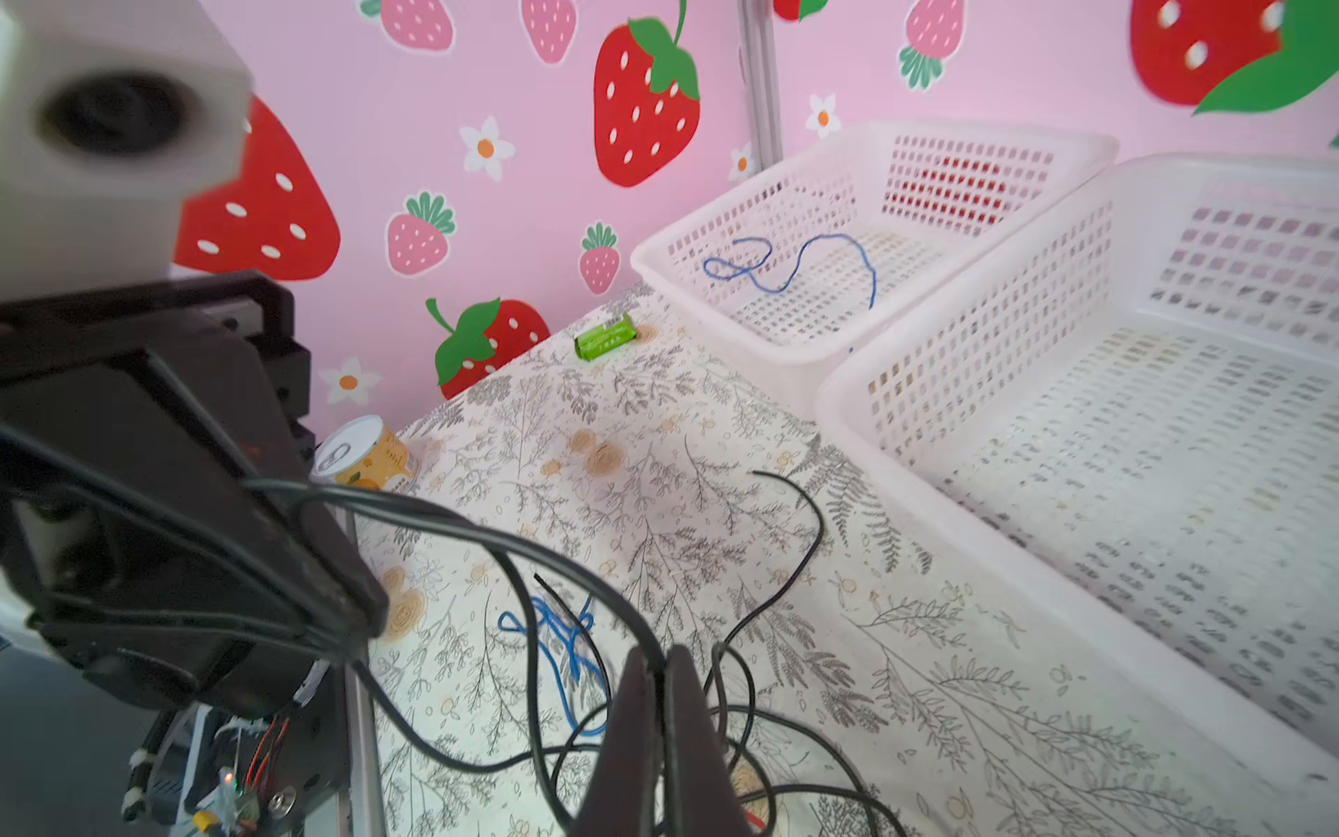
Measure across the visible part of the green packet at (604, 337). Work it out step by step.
Physical size ~ 7.4 cm
Opposite edges: (575, 351), (632, 324)
Size in the image = sqrt((632 - 575)**2 + (351 - 324)**2) = 63 px
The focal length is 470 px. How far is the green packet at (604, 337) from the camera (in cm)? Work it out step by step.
Distance = focal length * physical size / size in the image = 470 * 7.4 / 63 = 55.2 cm
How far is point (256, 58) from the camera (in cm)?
42.4
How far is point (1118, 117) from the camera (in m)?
0.41
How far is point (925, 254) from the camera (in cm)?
50.3
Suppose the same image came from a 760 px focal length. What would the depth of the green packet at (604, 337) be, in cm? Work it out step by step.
Distance = focal length * physical size / size in the image = 760 * 7.4 / 63 = 89.3 cm
